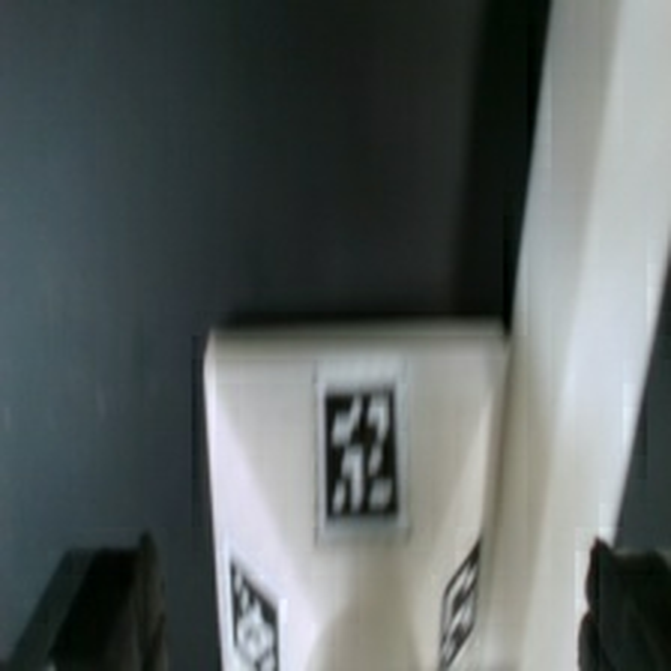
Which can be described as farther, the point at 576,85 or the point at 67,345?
the point at 67,345

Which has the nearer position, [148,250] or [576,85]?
[576,85]

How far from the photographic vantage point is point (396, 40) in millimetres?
122

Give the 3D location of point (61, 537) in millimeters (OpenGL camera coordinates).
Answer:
(-88, -37, -149)

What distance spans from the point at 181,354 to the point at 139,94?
0.042m

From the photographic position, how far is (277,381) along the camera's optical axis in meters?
0.129

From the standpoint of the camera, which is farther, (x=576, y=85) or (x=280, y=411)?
(x=280, y=411)

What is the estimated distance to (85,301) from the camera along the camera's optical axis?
13.2cm

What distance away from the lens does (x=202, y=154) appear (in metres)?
0.125

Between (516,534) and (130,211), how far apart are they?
0.381 feet

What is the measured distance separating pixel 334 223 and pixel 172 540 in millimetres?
78

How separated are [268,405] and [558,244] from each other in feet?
0.252

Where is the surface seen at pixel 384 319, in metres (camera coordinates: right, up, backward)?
(0.013, 0.002, -0.140)

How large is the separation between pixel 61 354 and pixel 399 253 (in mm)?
98

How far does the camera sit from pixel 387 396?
0.430 ft

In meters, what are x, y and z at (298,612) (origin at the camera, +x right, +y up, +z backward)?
(-0.012, -0.044, -0.130)

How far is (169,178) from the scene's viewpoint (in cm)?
12.6

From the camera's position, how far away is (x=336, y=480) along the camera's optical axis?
0.129 meters

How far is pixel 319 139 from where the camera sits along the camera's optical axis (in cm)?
12.7

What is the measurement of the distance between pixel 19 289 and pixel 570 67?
0.145 m

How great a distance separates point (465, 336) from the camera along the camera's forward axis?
13.7 centimetres
